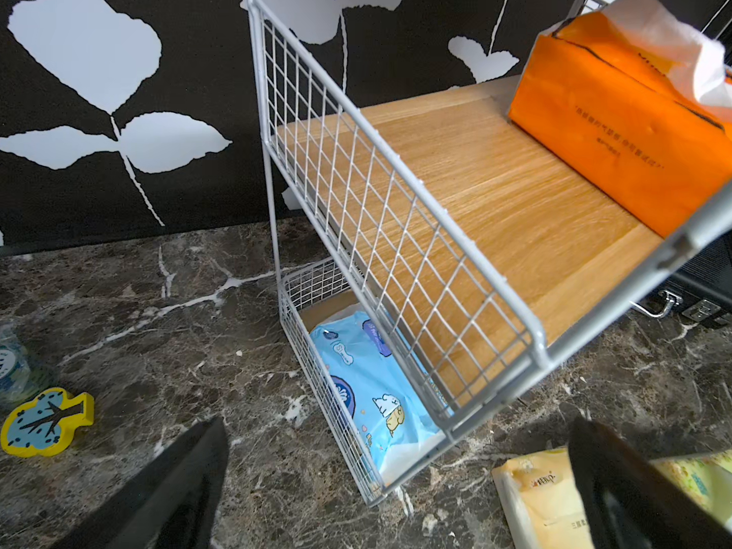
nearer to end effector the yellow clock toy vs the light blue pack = light blue pack
